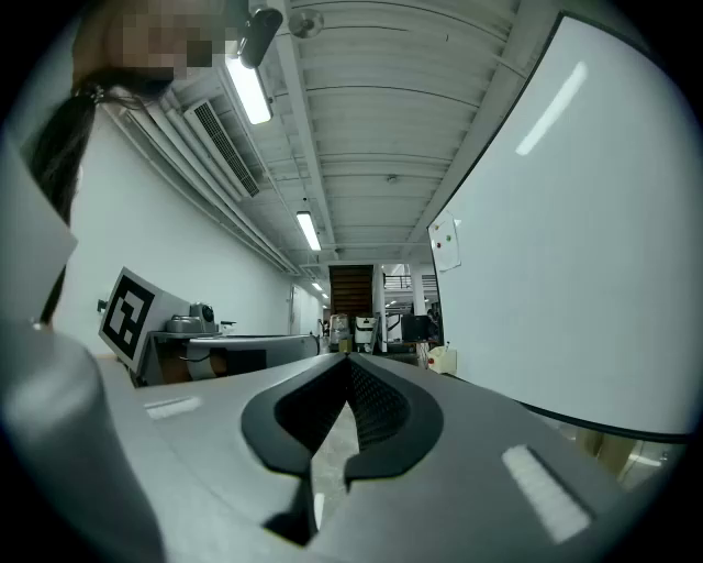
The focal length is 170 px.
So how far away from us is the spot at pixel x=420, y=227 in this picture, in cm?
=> Its depth is about 238.0cm.
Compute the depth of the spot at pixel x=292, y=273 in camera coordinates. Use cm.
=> 369.9cm or so.
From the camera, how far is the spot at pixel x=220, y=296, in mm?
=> I'd say 1866mm.
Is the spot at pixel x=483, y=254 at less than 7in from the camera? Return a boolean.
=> False
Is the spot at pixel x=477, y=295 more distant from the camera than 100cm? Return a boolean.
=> False
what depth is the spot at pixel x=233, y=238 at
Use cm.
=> 210.2cm from the camera.
